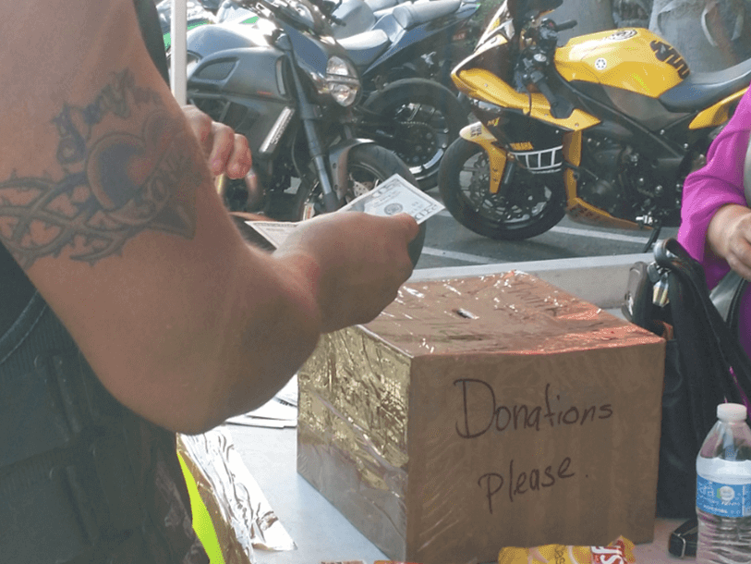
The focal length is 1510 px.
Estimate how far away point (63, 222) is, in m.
0.993
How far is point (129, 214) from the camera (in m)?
1.007
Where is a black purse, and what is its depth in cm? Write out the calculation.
Position in the image: (698, 374)
Opposite edges: (660, 243), (695, 512)
Size in pixels = √((695 − 660)² + (512 − 243)²) = 271 px
Actual size ≈ 30.8 cm
Distance from the camera = focal length × actual size / size in pixels = 1510 × 30.8 / 271 = 171.6 cm
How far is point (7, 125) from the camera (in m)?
0.973
